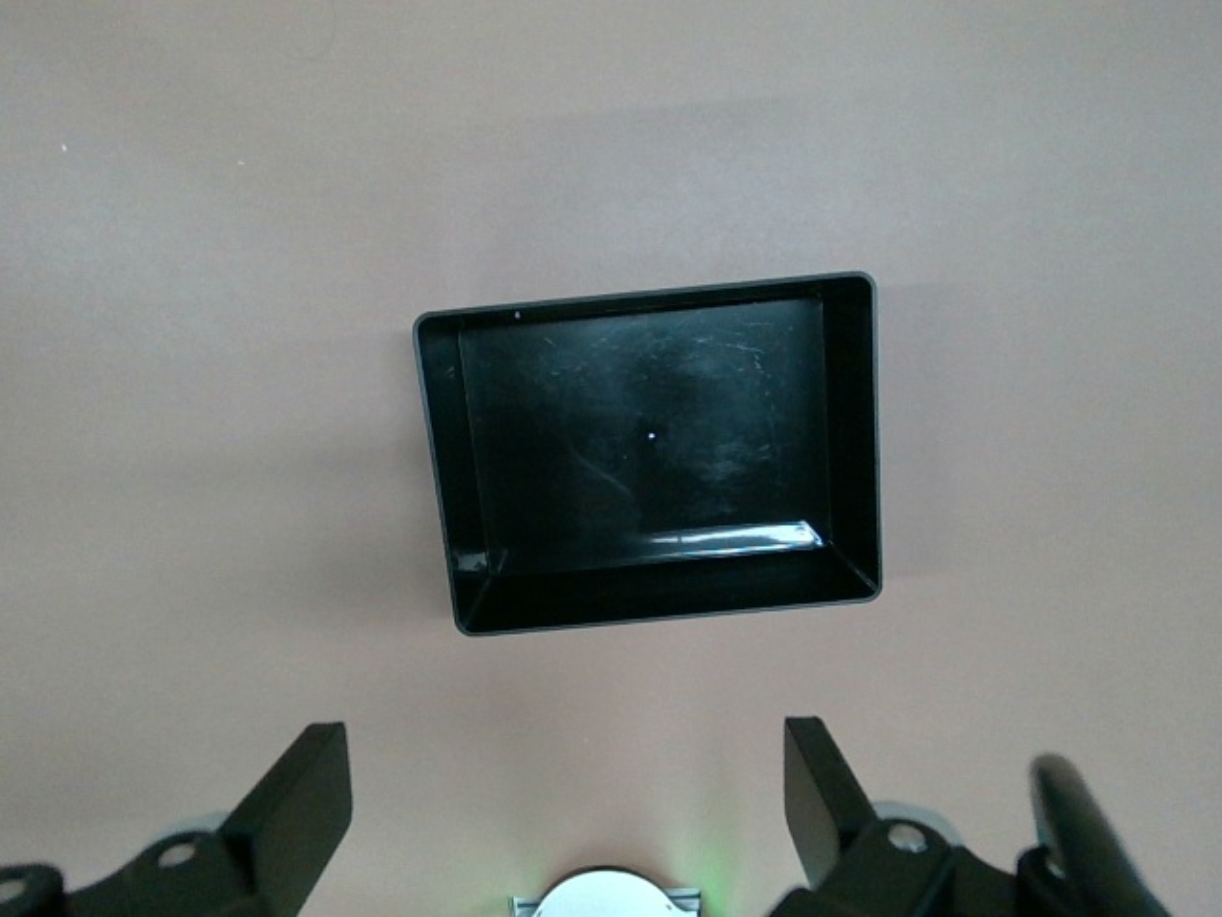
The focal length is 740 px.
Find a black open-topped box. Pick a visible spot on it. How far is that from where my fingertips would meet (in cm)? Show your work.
Where the fingertips would meet: pixel (567, 730), depth ~ 16.4 cm
Black open-topped box: pixel (652, 457), depth ~ 63.2 cm
Ahead = object depth - fingertip depth = 63.2 - 16.4 = 46.8 cm
Right of the fingertips ~ 4.2 cm
Down from the fingertips ~ -6.3 cm
Straight-line distance = sqrt(ahead**2 + right**2 + down**2) = sqrt(46.8**2 + 4.2**2 + (-6.3)**2) = 47.4 cm
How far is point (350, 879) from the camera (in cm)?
71.6
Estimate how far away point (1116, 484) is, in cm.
63.1
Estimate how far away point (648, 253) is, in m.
0.597
